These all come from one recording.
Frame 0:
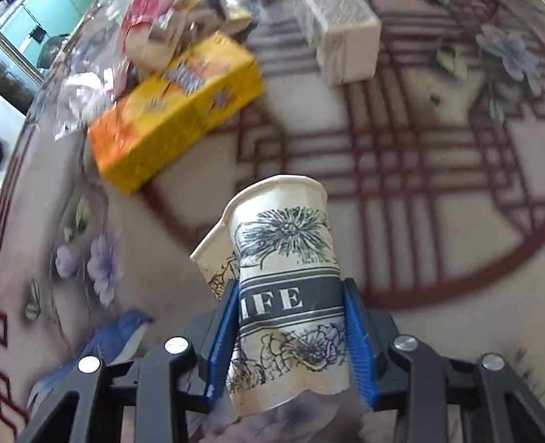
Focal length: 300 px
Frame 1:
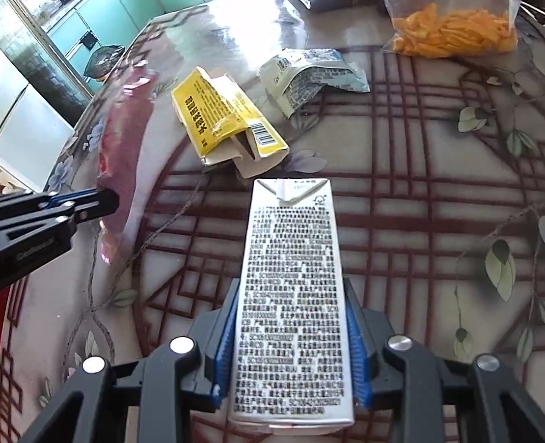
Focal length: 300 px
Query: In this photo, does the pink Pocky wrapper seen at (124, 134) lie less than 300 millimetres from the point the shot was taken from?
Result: yep
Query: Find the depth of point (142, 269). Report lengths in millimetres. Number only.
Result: 241
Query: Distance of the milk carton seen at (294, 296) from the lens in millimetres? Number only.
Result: 101
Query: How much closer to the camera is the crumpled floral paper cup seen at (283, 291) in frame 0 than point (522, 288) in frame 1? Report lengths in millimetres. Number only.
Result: 53
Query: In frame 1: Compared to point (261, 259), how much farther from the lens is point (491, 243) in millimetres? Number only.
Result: 61
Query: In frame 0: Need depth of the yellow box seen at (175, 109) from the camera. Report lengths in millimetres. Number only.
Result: 182
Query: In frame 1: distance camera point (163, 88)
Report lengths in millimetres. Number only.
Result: 349
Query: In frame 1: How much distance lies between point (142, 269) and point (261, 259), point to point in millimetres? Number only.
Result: 172
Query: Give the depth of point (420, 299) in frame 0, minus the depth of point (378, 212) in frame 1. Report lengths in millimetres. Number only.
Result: -55
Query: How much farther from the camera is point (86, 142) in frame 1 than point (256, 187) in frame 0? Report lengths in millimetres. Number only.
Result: 243
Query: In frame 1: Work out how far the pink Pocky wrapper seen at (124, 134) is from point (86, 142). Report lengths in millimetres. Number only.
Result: 243
